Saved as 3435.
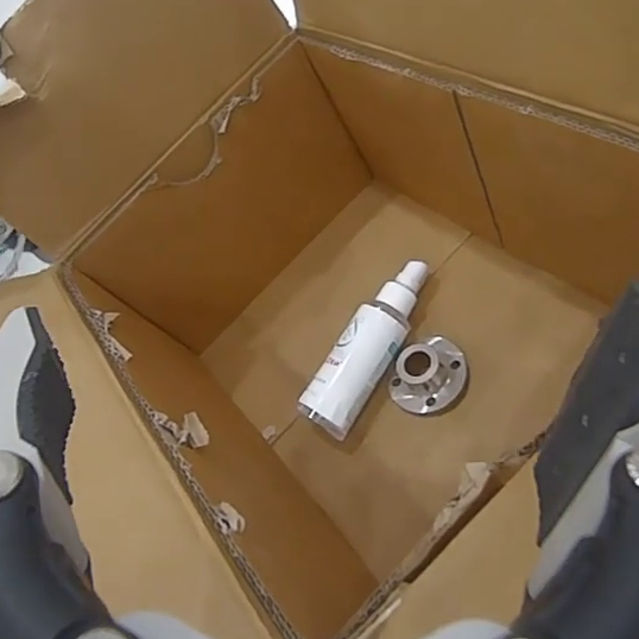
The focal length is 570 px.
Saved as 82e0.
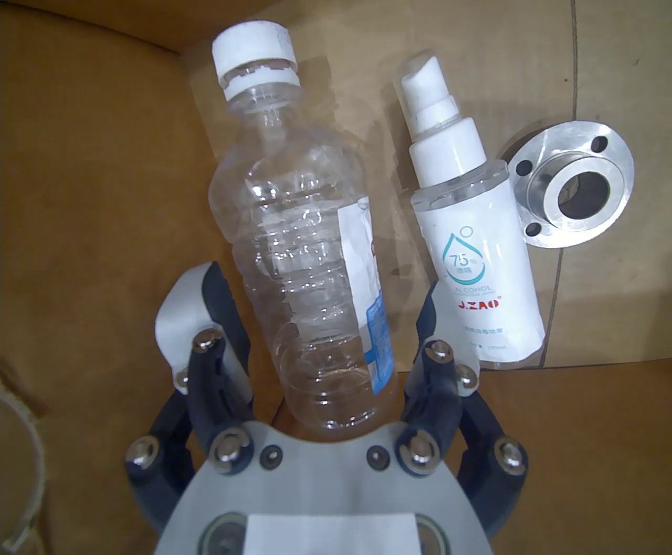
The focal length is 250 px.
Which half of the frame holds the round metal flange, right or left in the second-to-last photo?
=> Right
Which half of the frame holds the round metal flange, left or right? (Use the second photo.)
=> Right
